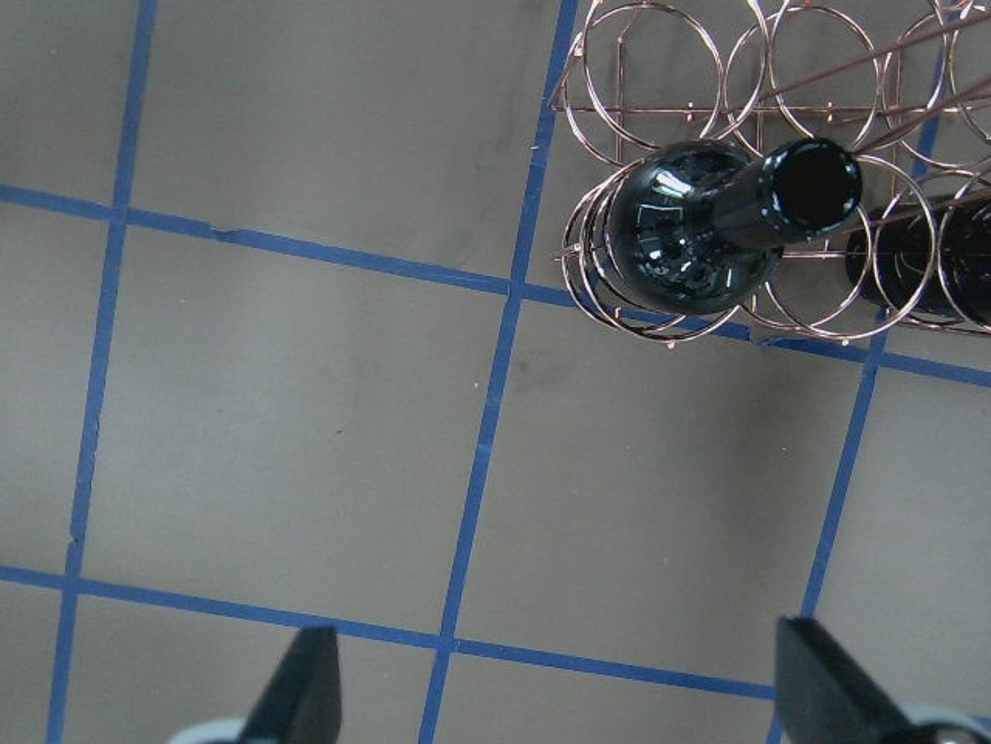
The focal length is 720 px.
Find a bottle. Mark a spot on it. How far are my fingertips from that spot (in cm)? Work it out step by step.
Where the fingertips would meet: pixel (553, 636), depth ≈ 16.0 cm
Bottle: pixel (703, 220), depth ≈ 26.0 cm
Forward = object depth − fingertip depth = 26.0 − 16.0 = 10.0 cm
Right of the fingertips ≈ 6.2 cm
Down from the fingertips ≈ -11.3 cm
Distance = √(forward² + right² + down²) = √(10.0² + 6.2² + (-11.3)²) = 16.3 cm
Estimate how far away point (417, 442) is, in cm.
45.7
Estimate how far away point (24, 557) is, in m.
0.46
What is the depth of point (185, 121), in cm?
42.5
